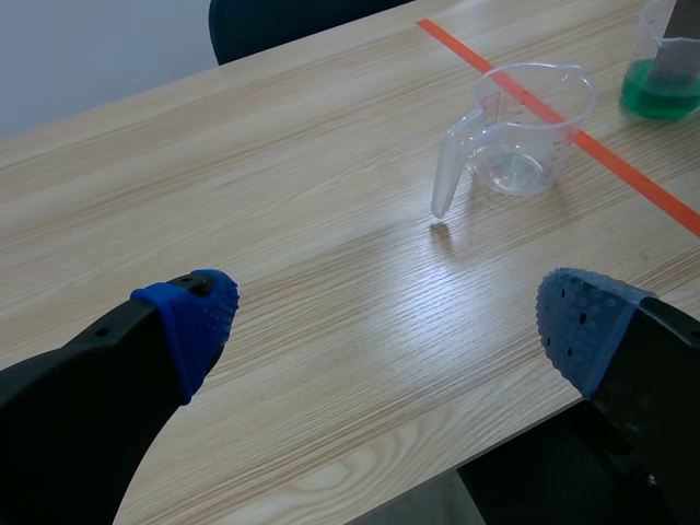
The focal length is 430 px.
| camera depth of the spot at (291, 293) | 356 mm. |
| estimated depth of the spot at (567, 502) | 447 mm. |
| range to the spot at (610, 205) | 372 mm. |
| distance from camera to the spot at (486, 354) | 305 mm. |
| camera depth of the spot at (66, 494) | 68 mm. |
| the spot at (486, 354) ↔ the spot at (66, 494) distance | 277 mm. |
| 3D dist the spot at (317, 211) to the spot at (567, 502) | 398 mm. |
